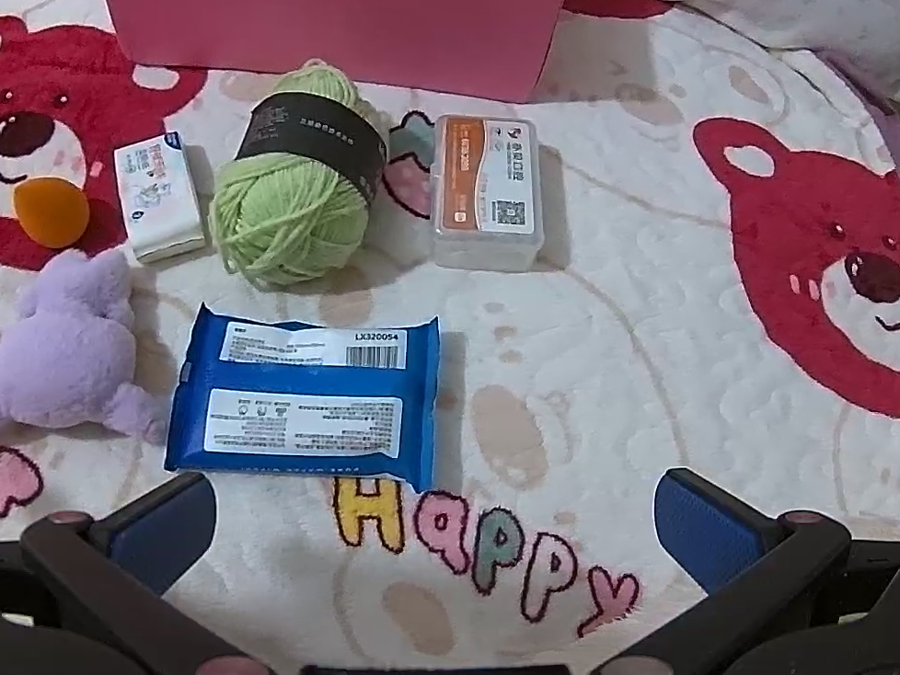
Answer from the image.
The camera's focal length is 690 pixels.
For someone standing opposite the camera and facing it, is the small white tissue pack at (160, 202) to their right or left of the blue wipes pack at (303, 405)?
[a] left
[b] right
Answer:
[b]
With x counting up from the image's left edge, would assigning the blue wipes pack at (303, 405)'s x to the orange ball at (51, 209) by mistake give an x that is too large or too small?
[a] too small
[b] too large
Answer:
[b]
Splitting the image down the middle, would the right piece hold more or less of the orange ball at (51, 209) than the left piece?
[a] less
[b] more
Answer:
[a]
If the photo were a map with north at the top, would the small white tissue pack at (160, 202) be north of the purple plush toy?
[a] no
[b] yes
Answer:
[b]
